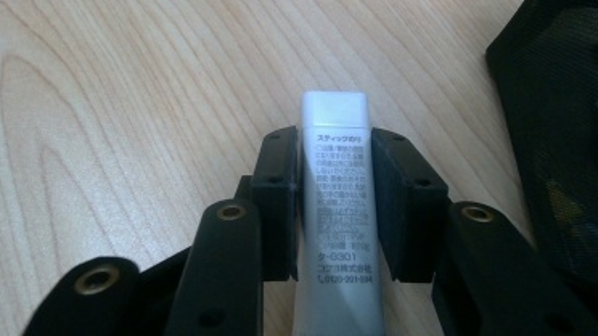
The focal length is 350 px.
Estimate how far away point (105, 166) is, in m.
0.111
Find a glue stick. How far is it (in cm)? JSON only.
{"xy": [336, 216], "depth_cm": 8.7}
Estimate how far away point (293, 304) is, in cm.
8.4
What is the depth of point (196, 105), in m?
0.119
